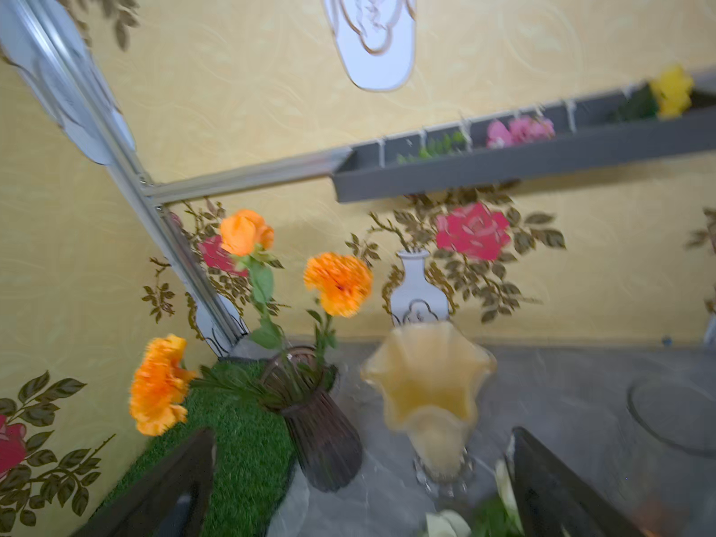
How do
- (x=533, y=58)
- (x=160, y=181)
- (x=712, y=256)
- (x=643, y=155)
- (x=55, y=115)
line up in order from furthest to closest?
(x=160, y=181) → (x=55, y=115) → (x=712, y=256) → (x=533, y=58) → (x=643, y=155)

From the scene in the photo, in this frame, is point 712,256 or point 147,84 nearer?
point 712,256

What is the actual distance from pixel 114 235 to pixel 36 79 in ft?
0.827

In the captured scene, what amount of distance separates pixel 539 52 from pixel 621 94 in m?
0.109

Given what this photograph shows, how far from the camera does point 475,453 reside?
1.583 ft

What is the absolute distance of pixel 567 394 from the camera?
1.735 ft

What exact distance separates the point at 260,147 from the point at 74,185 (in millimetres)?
338

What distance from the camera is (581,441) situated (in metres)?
0.465

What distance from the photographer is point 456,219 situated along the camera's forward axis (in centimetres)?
52.2

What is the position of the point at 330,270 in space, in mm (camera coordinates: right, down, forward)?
(-29, 2, 318)

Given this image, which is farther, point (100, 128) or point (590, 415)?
point (100, 128)

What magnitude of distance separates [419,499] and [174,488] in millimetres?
474

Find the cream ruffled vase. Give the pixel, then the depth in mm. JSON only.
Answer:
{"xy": [427, 385], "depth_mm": 400}

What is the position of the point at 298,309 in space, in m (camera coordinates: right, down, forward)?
(-0.142, 0.093, 0.730)

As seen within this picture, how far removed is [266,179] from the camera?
546mm

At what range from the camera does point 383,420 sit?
56.0cm

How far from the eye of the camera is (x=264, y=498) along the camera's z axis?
481 millimetres

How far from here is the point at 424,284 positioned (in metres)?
0.604
